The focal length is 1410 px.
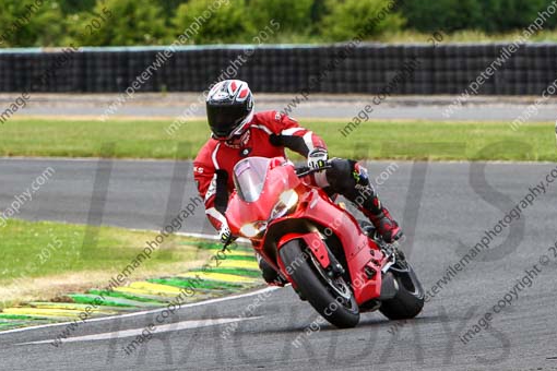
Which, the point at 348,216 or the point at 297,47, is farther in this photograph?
the point at 297,47

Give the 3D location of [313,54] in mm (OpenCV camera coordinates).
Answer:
(858, -3182, 33985)

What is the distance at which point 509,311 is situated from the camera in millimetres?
10336

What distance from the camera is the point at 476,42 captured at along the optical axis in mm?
36445

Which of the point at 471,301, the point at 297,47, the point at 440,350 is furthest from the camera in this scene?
the point at 297,47

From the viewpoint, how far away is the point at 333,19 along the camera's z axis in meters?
43.7

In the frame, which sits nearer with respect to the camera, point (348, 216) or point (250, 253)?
point (348, 216)

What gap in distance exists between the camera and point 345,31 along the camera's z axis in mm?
41165

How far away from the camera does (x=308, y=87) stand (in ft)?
112

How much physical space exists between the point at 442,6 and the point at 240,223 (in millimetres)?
58627

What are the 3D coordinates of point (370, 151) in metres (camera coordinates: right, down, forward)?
(1.63, -0.61, 24.82)

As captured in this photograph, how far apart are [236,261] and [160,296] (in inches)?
83.5

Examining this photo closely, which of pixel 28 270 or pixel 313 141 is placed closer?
pixel 313 141

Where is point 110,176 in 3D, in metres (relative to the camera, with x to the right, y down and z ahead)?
(-2.70, -0.15, 22.75)

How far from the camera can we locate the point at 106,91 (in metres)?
37.4

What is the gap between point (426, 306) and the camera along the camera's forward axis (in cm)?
1100

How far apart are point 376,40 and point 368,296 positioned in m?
29.4

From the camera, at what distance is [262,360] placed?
27.9 feet

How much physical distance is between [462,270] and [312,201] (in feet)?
13.7

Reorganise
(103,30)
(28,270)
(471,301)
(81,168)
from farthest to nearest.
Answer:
(103,30)
(81,168)
(28,270)
(471,301)

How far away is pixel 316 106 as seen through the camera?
33374 millimetres

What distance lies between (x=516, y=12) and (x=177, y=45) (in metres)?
30.9

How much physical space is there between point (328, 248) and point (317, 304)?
1.53 ft
